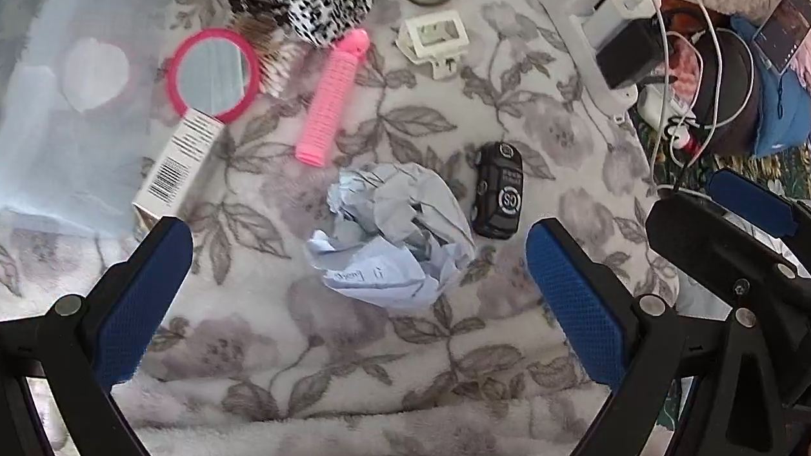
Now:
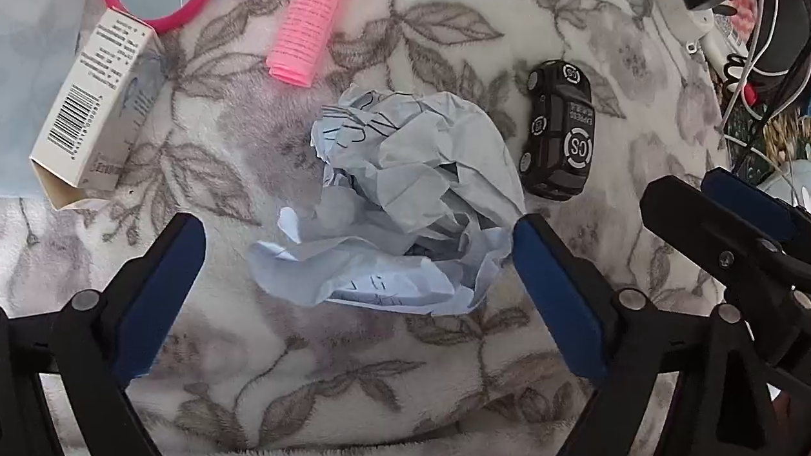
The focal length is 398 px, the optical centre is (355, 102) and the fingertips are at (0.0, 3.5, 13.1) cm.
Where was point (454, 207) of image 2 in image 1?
[420, 228]
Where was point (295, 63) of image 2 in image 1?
[313, 149]
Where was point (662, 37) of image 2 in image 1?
[589, 114]
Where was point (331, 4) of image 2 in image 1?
[337, 109]
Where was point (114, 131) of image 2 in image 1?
[191, 191]
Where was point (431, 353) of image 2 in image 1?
[413, 348]
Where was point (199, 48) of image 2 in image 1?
[245, 138]
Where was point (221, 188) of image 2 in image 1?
[263, 234]
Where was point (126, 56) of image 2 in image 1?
[205, 140]
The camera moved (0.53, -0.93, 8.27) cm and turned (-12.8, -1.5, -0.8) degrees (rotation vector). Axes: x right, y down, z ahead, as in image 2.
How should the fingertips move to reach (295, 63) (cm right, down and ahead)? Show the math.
Same point in image 1: (313, 149)
Lens distortion: small
Without the rotation = (313, 149) rotated by (12.8, 1.5, 0.8) degrees = (324, 59)
Shift in x = 324 − 295 = 29 px
Pixels from centre = 324 − 355 = -31 px
Depth = (focal length × move right − pixels from centre × move ahead) ÷ shift = (398 × 0.53 − (-31) × 8.27) ÷ 29 = (210.94 − (-256.37)) ÷ 29 = 467.31 ÷ 29 = 16.1 cm
Right of the camera = (x − centre x) × depth ÷ focal length = (295 − 355) × 16.1 ÷ 398 = -2.4 cm
Down from the camera = (y − centre y) × depth ÷ focal length = (63 − 102) × 16.1 ÷ 398 = -1.6 cm
Offset = (right, down, depth) − fingertips = (-2.4, -1.6, 16.1) − (0.0, 3.5, 13.1) = (-2.4, -5.1, 3.0) cm
Between the fingers? no
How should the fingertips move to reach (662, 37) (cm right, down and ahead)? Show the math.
Same point in image 1: (589, 114)
Lens distortion: too large to triangulate
Estimated depth ≈ 19.5 cm
Right of the camera ≈ 19.5 cm
Down from the camera ≈ -4.1 cm
Offset = (right, down, depth) − fingertips = (19.5, -4.1, 19.5) − (0.0, 3.5, 13.1) = (19.5, -7.6, 6.4) cm
Between the fingers? no
